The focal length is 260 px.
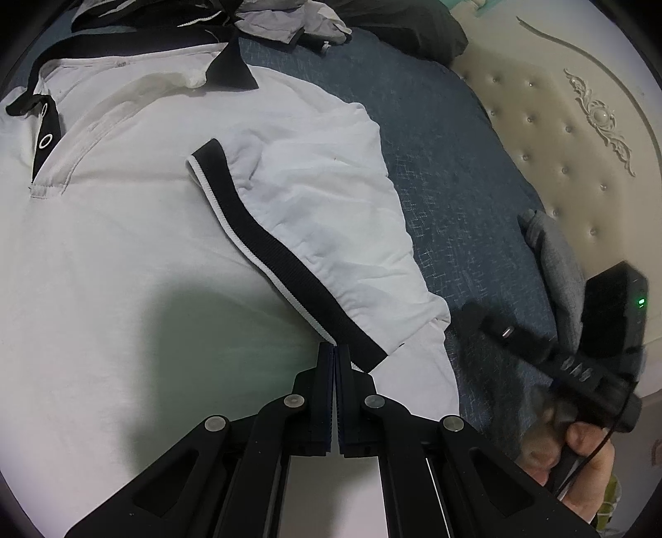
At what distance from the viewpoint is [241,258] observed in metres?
0.122

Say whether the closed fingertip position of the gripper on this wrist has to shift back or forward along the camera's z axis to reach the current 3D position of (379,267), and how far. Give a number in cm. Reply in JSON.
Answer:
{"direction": "forward", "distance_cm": 3.7}

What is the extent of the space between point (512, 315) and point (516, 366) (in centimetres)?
7.3

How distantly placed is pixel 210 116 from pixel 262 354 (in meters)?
0.166

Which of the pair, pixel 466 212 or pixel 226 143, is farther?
pixel 466 212

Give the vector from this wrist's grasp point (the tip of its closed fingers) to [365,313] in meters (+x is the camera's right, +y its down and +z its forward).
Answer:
(0.020, -0.013, 0.020)

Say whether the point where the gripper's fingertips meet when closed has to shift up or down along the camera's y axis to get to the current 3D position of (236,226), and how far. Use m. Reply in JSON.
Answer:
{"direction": "up", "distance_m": 0.062}

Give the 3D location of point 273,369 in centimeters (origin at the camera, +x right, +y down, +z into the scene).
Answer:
(-2.9, 4.4, 11.4)

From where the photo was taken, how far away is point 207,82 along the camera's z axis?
0.147m

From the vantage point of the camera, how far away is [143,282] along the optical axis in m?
0.093

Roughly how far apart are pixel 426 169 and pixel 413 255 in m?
0.138

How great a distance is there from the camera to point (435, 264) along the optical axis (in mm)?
218

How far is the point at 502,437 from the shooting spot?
202mm

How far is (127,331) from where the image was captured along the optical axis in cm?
8.3

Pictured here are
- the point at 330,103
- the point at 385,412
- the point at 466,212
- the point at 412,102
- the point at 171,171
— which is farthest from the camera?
the point at 412,102

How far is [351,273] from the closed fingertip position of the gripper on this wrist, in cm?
4.5

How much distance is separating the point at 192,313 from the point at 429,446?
0.107 meters

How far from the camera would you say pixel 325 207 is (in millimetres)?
159

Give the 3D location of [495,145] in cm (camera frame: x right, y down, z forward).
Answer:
(47.6, -39.1, 56.1)

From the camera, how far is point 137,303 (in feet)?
0.292

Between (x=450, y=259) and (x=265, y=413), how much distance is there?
0.735 ft

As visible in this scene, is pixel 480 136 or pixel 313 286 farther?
pixel 480 136

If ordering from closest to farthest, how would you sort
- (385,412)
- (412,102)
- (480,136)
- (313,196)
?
(385,412)
(313,196)
(412,102)
(480,136)

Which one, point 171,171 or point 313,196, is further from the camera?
point 313,196

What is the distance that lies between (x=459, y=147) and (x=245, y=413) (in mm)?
503

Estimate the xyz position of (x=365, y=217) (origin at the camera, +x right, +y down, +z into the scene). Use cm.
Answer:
(2.2, -4.3, 17.5)

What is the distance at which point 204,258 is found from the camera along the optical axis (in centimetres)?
11.2
